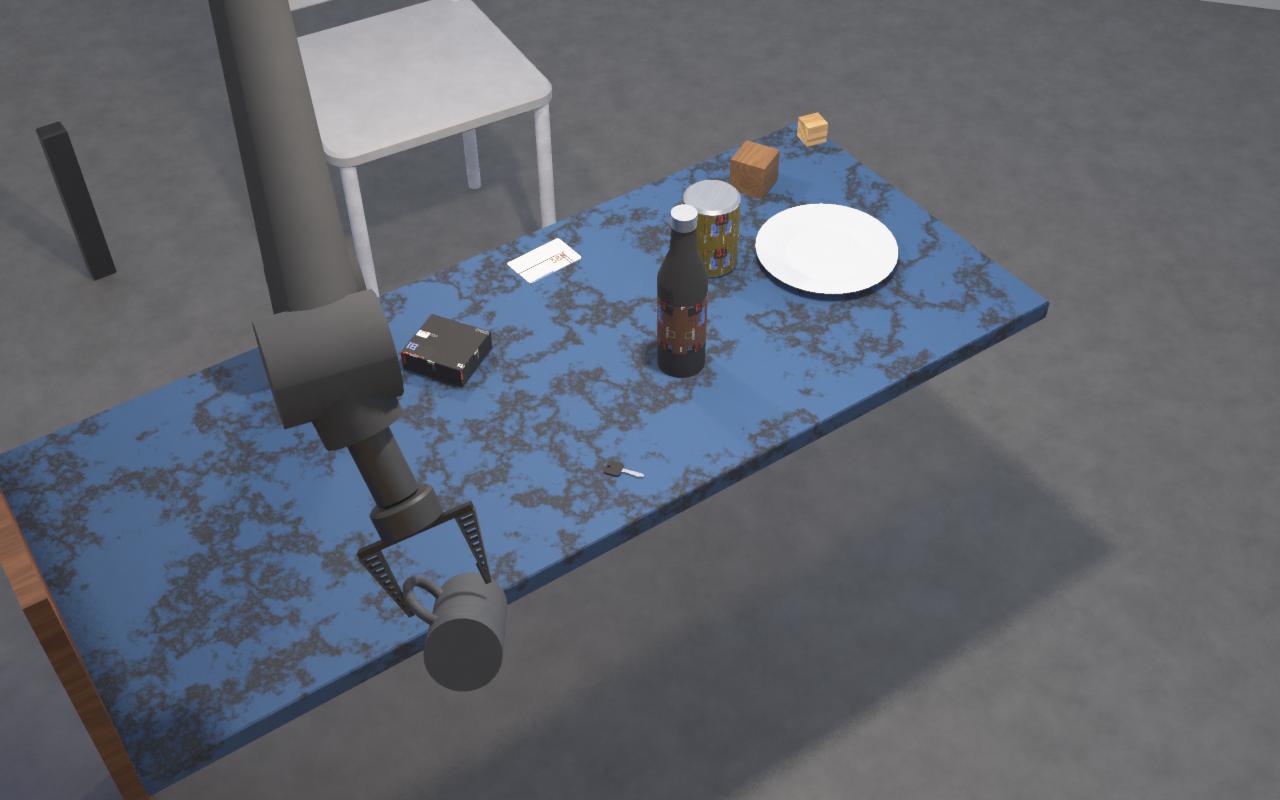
Determine whether the cube near (812, 129) is positioned farther from the camera than point (599, 53).
A) Yes
B) No
B
Does the box near (446, 350) sit beyond the 0.8 meters mark from the camera?
A) No
B) Yes
B
dist the box near (446, 350) to the can near (716, 224)?
A) 0.79 meters
B) 0.18 meters
C) 1.63 meters
D) 0.38 meters
D
How far into the scene is the can near (716, 224), counting from the camera?
A) 1.78 meters
B) 3.03 meters
A
Of point (254, 303) and point (837, 215), which lies nearer to the camera?
A) point (254, 303)
B) point (837, 215)
B
Give me the depth of the plate near (826, 248).
A) 7.39 meters
B) 1.88 meters
C) 3.73 meters
B
How far does the camera sit from point (8, 226)?
A) 1.40 meters
B) 6.52 meters
C) 3.02 meters
D) 14.06 meters
C
